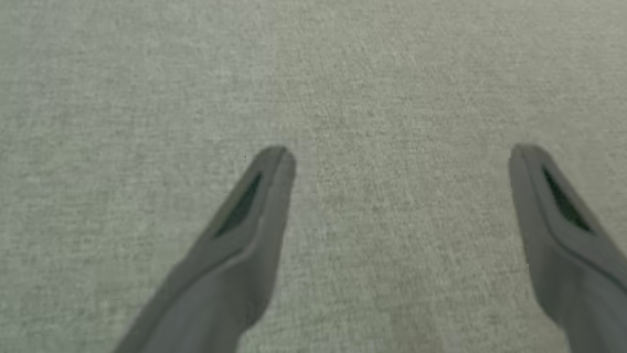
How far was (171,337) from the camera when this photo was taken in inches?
2.81

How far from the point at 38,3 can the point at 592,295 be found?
21.8 cm

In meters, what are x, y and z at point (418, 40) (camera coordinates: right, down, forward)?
(0.044, -0.057, 0.219)

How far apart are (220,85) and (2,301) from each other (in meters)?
0.087

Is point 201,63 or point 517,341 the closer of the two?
point 517,341

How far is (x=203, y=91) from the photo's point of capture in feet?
0.601

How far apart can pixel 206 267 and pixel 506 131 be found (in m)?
0.133

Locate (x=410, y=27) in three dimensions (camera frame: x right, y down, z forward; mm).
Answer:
(41, -64, 225)

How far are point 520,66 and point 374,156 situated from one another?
0.088 metres

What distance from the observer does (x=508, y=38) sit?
0.227m

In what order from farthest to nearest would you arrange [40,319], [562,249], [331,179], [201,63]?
[201,63]
[331,179]
[40,319]
[562,249]

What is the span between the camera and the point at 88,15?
20.9 cm

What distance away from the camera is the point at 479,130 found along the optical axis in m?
0.181

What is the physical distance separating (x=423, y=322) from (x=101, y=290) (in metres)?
0.074

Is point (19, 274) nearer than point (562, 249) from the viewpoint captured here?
No

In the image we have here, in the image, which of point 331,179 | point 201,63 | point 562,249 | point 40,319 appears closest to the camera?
point 562,249

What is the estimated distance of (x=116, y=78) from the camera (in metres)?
0.184

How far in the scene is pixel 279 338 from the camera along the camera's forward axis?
0.130 metres

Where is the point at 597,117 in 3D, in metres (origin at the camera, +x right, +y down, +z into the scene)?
(0.107, -0.021, 0.193)

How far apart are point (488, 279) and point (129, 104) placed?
118mm

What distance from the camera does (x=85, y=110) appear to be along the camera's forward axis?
0.172 metres

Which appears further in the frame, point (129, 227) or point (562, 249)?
point (129, 227)

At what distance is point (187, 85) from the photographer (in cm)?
18.4
